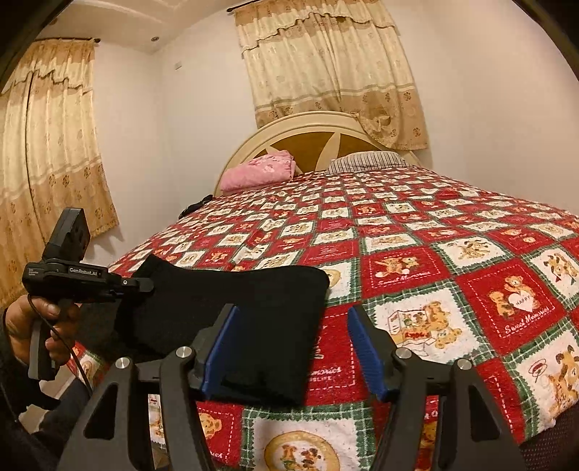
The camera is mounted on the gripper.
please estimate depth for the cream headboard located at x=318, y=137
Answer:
about 1.72m
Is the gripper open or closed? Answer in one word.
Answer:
Open
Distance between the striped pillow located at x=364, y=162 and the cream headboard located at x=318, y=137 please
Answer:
about 0.53m
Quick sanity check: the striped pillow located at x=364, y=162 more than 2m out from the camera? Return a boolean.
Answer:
false
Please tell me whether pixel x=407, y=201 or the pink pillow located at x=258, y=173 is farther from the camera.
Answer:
the pink pillow located at x=258, y=173
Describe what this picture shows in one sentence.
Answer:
A gripper with blue-tipped fingers is in front of a bed with a patterned cover, with a dark cloth at the bed's near edge and a person's hand holding a black device on the left.
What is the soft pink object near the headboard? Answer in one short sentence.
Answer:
It is a pillow.
